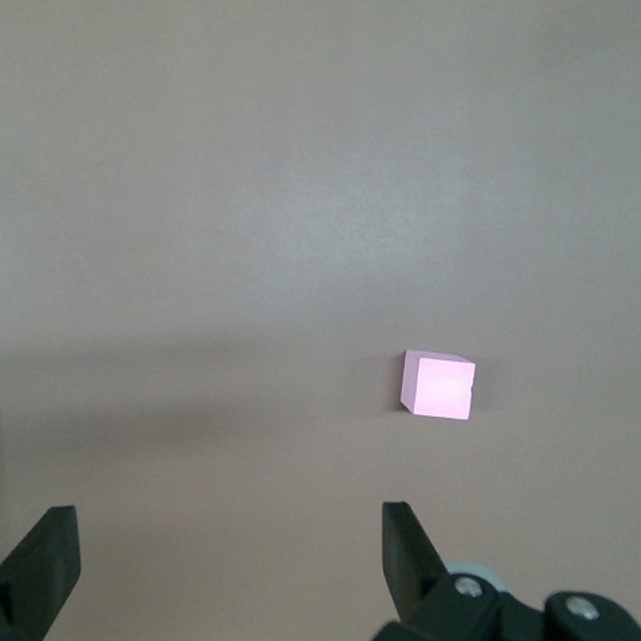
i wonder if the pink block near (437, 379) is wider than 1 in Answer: Yes
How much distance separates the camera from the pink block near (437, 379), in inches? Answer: About 21.6 in
